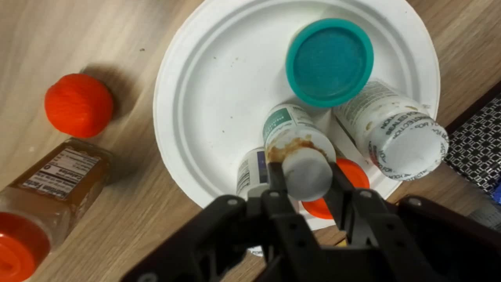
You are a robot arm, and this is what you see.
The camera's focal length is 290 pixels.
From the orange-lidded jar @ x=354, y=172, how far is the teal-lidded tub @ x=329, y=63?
3.2 inches.
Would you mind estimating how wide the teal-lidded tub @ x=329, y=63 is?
2.0 inches.
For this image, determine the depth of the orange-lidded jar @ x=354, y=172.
8.0 inches.
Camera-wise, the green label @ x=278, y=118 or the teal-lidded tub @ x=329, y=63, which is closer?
The teal-lidded tub.
